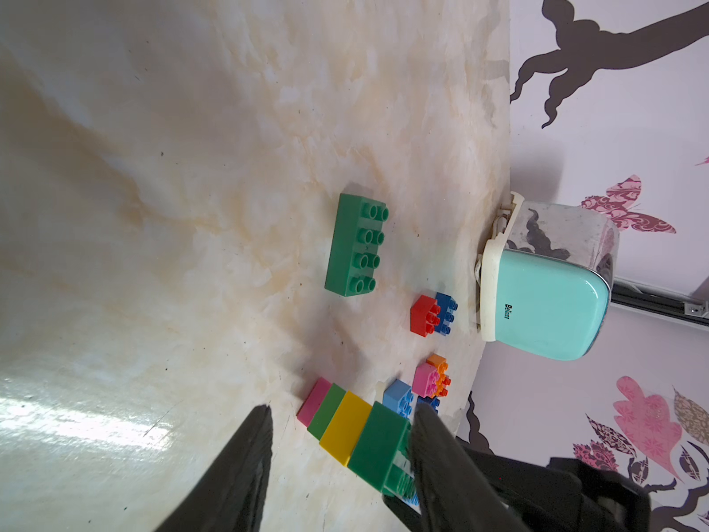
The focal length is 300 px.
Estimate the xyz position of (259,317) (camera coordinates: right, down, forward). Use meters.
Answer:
(-0.053, 0.027, 0.164)

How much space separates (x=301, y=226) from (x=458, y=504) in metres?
0.140

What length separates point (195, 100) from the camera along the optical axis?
0.112 m

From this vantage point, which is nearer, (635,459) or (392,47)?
(392,47)

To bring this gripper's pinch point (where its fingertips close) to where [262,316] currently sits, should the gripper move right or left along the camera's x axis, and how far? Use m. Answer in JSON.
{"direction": "left", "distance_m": 0.046}

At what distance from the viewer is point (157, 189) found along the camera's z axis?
0.355 ft

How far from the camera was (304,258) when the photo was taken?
7.18 inches

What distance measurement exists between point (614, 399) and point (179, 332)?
94.1 centimetres

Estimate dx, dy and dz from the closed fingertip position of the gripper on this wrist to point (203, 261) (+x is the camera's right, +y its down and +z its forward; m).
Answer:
(-0.063, -0.049, 0.033)

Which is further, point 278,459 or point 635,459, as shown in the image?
point 635,459

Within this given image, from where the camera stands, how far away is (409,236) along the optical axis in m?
0.298

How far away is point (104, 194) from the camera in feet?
0.314

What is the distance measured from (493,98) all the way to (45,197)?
486 millimetres

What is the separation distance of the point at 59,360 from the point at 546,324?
635 millimetres

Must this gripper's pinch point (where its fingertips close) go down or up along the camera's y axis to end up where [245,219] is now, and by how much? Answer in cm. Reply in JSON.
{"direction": "up", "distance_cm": 6.9}

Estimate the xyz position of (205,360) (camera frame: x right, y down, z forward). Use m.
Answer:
(-0.073, 0.043, 0.142)

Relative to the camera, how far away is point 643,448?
682 mm

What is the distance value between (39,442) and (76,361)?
0.027 meters

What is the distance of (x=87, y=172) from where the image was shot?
3.57 inches

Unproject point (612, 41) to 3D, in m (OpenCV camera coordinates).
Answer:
(0.372, -0.306, 0.441)

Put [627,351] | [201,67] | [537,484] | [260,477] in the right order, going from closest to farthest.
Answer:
[260,477] < [201,67] < [537,484] < [627,351]

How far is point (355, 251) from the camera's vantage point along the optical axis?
0.639 feet

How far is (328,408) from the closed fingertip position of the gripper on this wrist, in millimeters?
87

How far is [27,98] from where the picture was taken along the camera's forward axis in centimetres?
7.7

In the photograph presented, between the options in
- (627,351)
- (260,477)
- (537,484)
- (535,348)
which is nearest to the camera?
(260,477)

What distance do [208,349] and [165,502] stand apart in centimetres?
7.2

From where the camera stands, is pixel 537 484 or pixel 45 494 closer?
pixel 45 494
